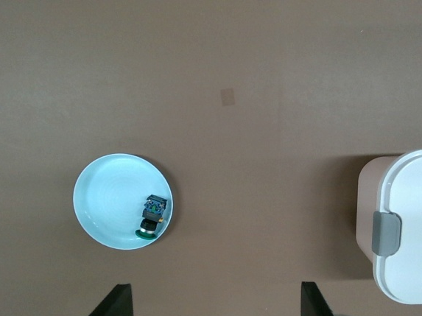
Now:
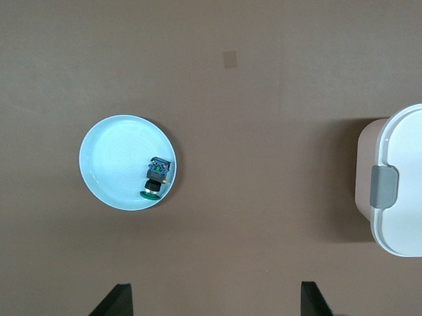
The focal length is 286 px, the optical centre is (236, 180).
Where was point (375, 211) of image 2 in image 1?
[378, 257]
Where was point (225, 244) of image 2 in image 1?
[223, 282]
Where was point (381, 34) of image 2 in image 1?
[379, 71]
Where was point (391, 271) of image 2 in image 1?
[394, 308]
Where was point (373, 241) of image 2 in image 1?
[375, 278]
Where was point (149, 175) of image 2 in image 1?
[144, 215]
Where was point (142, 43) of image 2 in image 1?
[138, 81]
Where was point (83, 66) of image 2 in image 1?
[78, 104]
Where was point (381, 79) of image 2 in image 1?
[381, 115]
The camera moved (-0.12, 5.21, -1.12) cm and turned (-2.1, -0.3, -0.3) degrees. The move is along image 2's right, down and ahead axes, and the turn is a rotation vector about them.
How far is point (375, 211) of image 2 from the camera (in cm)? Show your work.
In image 1: (378, 257)
Lens distortion: small
Corrected for the turn = (378, 257) rotated by (2.1, 0.3, 0.3) degrees = (378, 247)
Parallax in y = 247 - 211 = 36 px
Pixels from centre = 247 - 180 = 67 px
Depth = (focal length * move down - pixels from centre * move ahead) / parallax = (286 * 5.21 - 67 * (-1.12)) / 36 = (1490.06 - (-75.04)) / 36 = 1565.1 / 36 = 43.5 cm
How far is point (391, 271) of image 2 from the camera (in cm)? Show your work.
In image 1: (394, 308)
Lens distortion: small
Corrected for the turn = (394, 308) rotated by (2.1, 0.3, 0.3) degrees = (393, 297)
Parallax in y = 297 - 271 = 26 px
Pixels from centre = 297 - 180 = 117 px
Depth = (focal length * move down - pixels from centre * move ahead) / parallax = (286 * 5.21 - 117 * (-1.12)) / 26 = (1490.06 - (-131.04)) / 26 = 1621.1 / 26 = 62.3 cm
